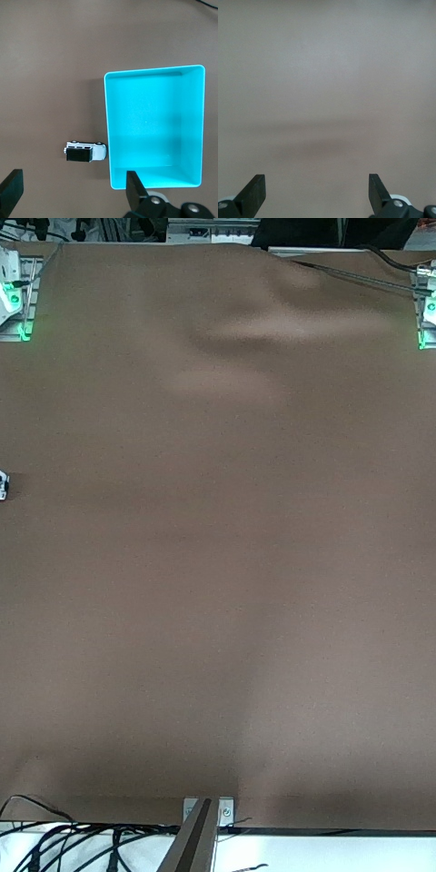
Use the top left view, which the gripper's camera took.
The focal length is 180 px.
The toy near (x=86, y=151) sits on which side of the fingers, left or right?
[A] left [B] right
B
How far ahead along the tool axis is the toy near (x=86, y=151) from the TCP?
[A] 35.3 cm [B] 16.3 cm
A
